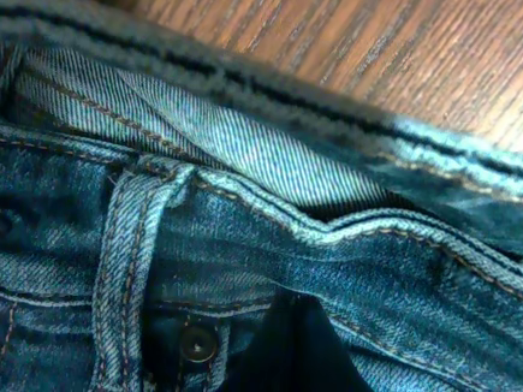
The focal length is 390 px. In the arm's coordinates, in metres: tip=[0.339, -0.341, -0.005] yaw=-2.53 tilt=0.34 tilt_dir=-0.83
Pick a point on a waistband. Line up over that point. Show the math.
Waistband: at (310, 230)
Going straight down, the gripper lands at: (294, 309)
Offset right in the picture ≈ 0.004 m
Offset up in the picture ≈ 0.022 m
Picture right, in the arm's axes = (cos(yaw), sin(yaw)) = (cos(-2.53), sin(-2.53)) = (-0.819, -0.574)
Picture up, in the arm's axes = (-sin(yaw), cos(yaw)) = (0.574, -0.819)
Move = offset right × picture right + offset up × picture up = 0.004 × (-0.819, -0.574) + 0.022 × (0.574, -0.819) = (0.009, -0.020) m
New position = tip + move = (0.339, -0.341) + (0.009, -0.020) = (0.348, -0.361) m
Length of the move = √(0.009² + (-0.020)²) = 0.022 m
Lined up before the move (within 0.02 m)? 0.022 ≥ 0.02, so no
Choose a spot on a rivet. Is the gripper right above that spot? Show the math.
Rivet: at (198, 344)
Going straight down, the gripper lands at: (294, 309)
Offset right in the picture ≈ -0.025 m
Offset up in the picture ≈ -0.011 m
Picture right, in the arm's axes = (cos(yaw), sin(yaw)) = (cos(-2.53), sin(-2.53)) = (-0.819, -0.574)
Picture up, in the arm's axes = (-sin(yaw), cos(yaw)) = (0.574, -0.819)
Move = offset right × picture right + offset up × picture up = -0.025 × (-0.819, -0.574) + (-0.011) × (0.574, -0.819) = (0.014, 0.023) m
New position = tip + move = (0.339, -0.341) + (0.014, 0.023) = (0.353, -0.318) m
Length of the move = √(0.014² + 0.023²) = 0.027 m
Lined up (within 0.02 m)? 0.027 ≥ 0.02, so no
